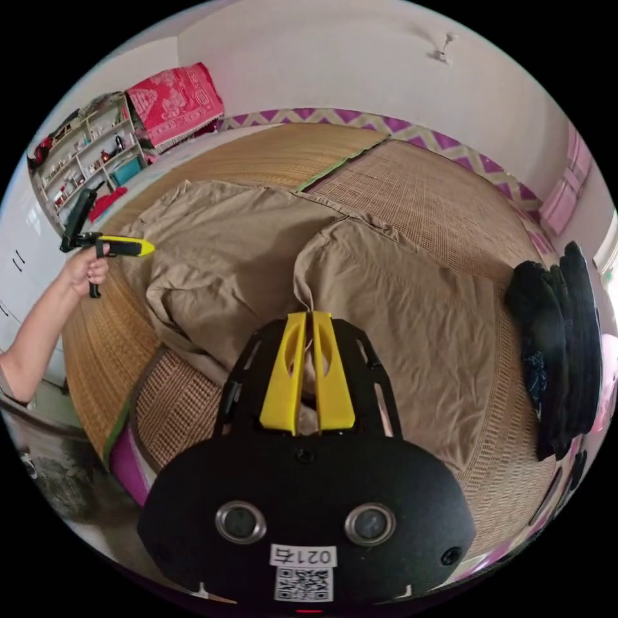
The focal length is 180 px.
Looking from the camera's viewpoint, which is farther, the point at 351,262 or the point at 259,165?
the point at 259,165

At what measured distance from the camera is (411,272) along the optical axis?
1.004ft

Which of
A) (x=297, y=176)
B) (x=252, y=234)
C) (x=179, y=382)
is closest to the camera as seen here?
(x=179, y=382)

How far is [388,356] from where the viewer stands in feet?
0.82

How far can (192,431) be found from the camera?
0.658 ft

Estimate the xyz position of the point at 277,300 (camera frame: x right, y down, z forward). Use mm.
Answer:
(-52, -24, 274)

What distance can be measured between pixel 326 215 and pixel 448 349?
0.33 metres

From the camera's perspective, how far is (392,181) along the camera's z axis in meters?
0.49

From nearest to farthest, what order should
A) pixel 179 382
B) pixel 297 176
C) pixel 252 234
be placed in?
1. pixel 179 382
2. pixel 252 234
3. pixel 297 176

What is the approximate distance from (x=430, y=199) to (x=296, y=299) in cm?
57.5

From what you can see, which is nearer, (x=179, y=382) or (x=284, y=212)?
(x=179, y=382)

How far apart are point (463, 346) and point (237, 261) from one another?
41.6 cm

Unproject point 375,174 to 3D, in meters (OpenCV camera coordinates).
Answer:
(0.227, -0.505, 0.512)

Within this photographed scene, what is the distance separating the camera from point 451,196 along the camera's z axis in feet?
1.59

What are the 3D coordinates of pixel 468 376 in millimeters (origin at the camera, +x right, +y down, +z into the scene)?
(249, 95, 215)

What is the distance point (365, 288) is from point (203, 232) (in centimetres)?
35.0

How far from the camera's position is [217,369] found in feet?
0.76

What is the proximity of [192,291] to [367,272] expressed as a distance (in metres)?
0.30

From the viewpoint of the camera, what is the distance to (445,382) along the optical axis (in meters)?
0.22

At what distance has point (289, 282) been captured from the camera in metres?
0.29

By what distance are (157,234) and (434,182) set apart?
993 millimetres

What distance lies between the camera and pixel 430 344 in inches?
9.77
